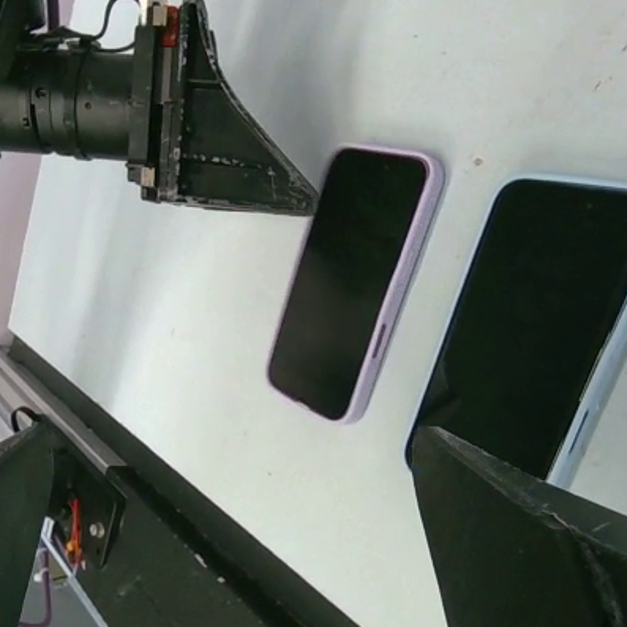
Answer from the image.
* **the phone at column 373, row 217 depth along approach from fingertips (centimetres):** 18.9
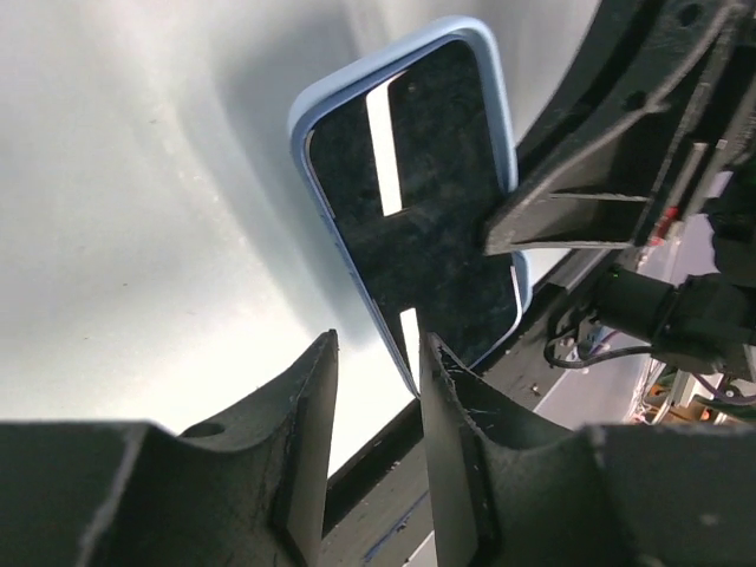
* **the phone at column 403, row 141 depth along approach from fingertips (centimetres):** 5.5
